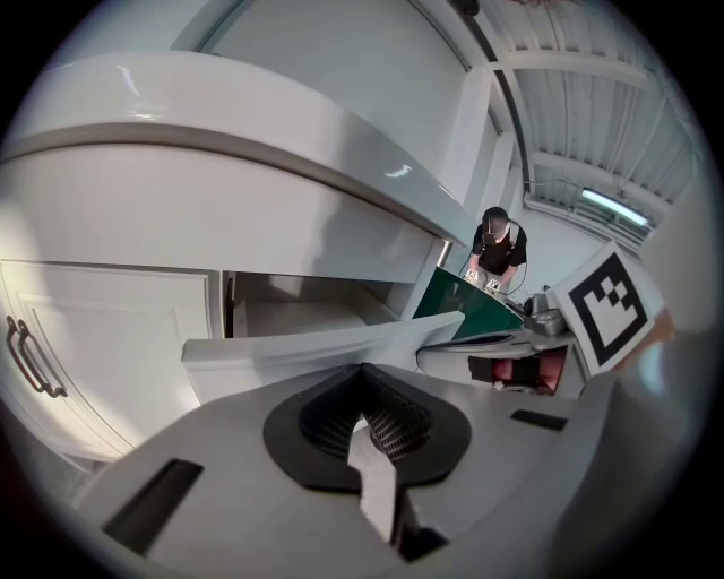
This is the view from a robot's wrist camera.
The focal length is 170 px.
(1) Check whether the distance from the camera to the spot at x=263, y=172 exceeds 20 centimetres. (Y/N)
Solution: N
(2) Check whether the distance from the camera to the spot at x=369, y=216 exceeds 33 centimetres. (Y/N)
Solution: N
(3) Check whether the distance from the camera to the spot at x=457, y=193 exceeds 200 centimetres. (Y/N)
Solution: N
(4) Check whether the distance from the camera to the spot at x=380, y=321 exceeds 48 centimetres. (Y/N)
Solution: N
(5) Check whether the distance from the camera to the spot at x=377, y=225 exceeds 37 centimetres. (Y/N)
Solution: N
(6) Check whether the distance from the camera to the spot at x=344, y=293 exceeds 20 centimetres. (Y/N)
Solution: Y
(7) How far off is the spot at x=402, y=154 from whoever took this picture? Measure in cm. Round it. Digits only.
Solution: 12
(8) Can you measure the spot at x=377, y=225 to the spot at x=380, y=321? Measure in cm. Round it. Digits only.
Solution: 20
